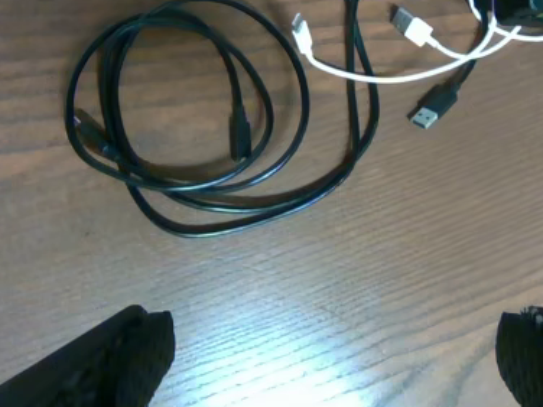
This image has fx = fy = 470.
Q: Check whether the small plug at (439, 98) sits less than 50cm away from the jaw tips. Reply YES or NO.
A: YES
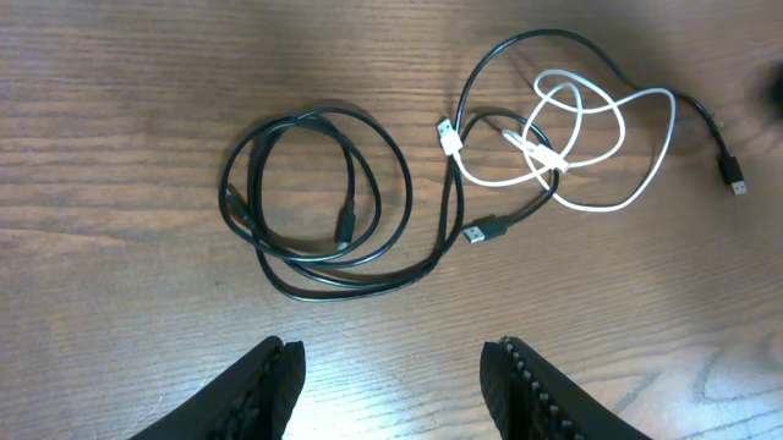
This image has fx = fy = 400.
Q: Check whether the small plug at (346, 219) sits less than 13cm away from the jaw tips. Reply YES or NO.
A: NO
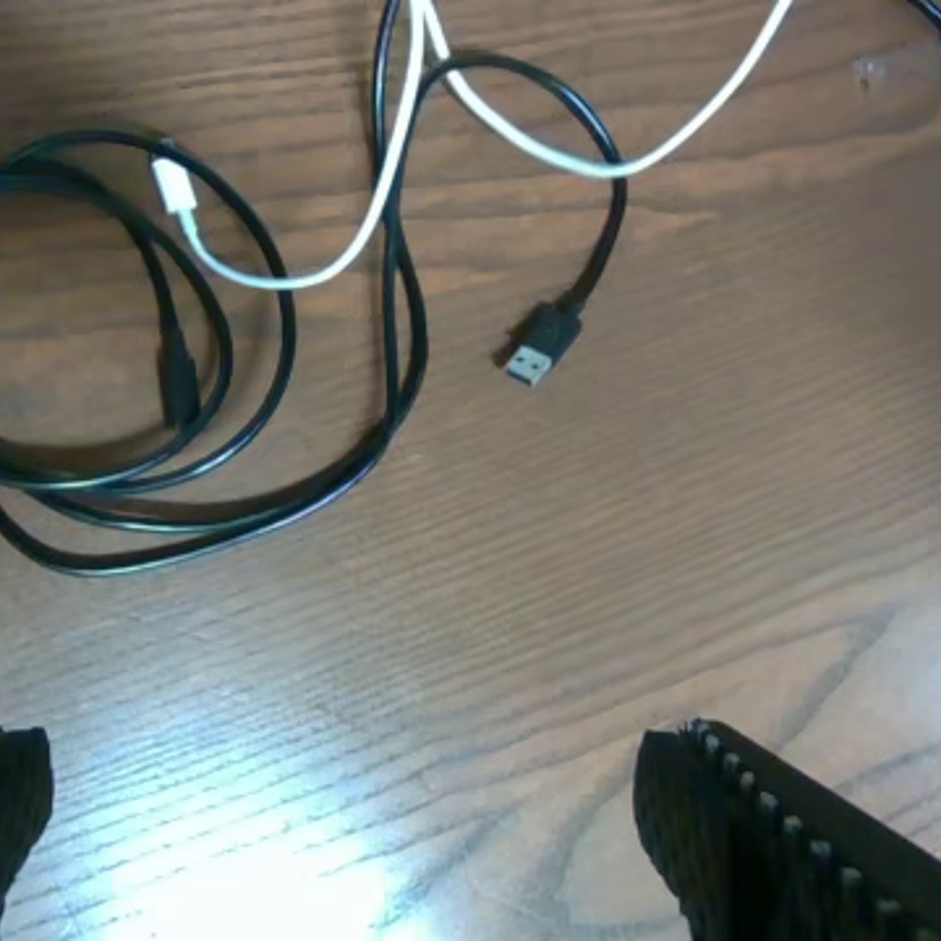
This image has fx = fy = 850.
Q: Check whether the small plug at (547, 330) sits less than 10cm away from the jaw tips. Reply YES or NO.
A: NO
